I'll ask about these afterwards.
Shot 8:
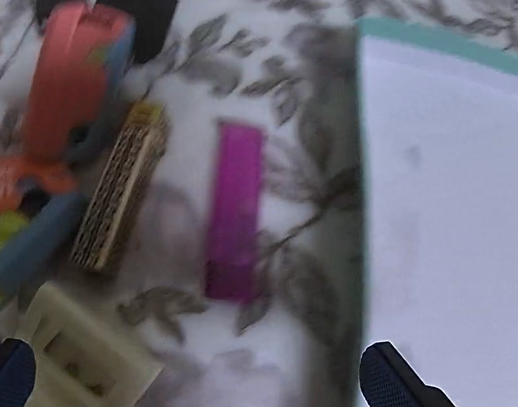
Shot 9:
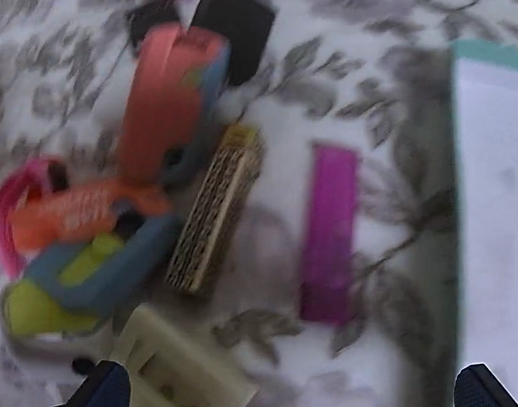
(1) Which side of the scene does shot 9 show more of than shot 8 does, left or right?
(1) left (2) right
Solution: (1)
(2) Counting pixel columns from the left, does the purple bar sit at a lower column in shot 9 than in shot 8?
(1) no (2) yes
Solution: (1)
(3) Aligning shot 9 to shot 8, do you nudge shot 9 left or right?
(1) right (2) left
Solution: (2)
